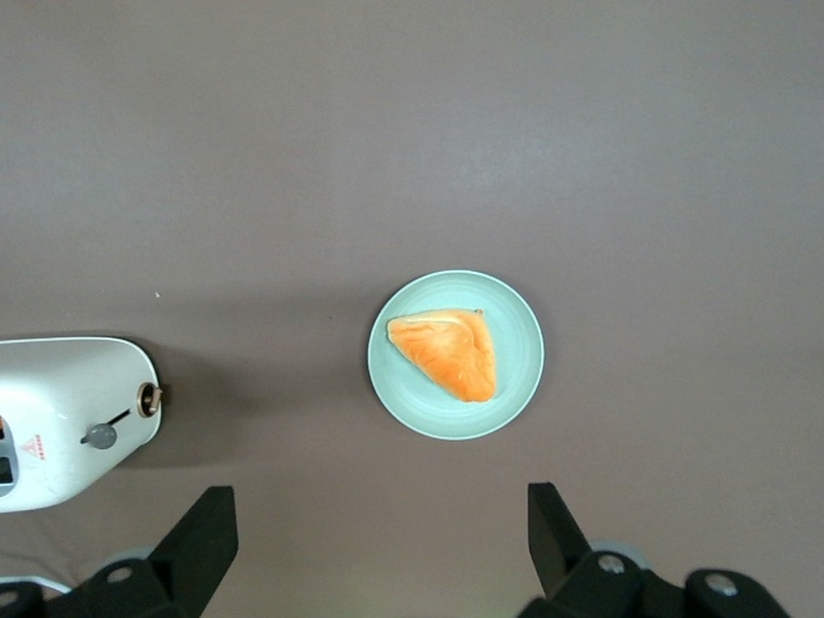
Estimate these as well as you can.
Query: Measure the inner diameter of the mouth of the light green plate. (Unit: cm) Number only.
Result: 18.4
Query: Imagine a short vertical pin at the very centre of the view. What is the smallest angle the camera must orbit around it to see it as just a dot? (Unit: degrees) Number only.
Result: 10
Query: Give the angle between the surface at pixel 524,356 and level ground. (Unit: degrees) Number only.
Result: 12
